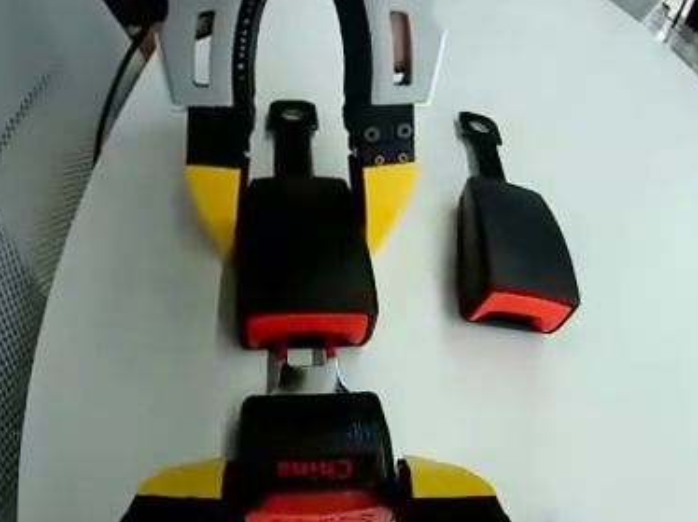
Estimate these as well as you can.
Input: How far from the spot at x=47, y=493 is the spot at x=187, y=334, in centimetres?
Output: Close to 9.0 cm.
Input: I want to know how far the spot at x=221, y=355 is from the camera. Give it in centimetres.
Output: It's 14.3 cm away.
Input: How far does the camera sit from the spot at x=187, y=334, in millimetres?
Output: It's about 146 mm away.
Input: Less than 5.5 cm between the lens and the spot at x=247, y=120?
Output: No.
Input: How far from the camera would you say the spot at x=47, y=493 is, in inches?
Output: 3.8 in from the camera.
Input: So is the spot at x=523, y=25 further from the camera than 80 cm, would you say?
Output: No.
